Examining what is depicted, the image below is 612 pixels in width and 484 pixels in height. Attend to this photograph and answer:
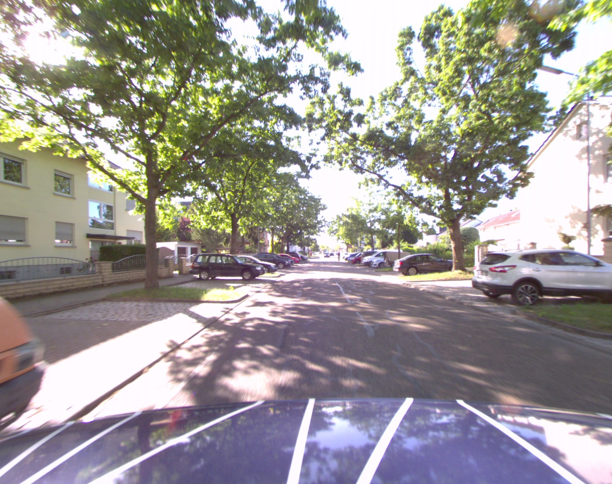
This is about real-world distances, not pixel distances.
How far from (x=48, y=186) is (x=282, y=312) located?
15.4 meters

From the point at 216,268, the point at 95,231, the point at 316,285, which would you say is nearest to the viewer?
the point at 316,285

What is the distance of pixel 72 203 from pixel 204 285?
9363 mm

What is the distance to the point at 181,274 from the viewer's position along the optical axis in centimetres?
1959

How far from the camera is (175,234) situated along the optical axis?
4675cm

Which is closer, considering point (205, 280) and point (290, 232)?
point (205, 280)

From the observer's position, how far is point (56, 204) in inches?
620

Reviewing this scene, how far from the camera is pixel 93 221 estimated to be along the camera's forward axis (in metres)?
20.3

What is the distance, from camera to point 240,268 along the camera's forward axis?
17.0 m

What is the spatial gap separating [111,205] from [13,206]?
6.59 metres

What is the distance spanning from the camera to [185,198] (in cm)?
1184

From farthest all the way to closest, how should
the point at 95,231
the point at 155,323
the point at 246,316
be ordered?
the point at 95,231, the point at 246,316, the point at 155,323

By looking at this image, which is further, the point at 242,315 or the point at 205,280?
the point at 205,280

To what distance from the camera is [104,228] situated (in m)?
20.3

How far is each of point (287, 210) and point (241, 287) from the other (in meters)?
30.6

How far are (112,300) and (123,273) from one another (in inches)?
292

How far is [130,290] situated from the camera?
1215 cm

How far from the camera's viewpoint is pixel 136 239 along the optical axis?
74.4 feet

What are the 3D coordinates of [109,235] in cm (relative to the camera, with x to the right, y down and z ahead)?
(-1349, -38, 1977)

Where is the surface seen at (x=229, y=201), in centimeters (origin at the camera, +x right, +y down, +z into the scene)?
(-555, -284, 2058)

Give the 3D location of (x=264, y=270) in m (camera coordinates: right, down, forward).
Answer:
(-2.73, 1.79, 17.81)

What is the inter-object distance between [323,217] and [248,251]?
14631mm

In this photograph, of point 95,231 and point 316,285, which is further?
point 95,231
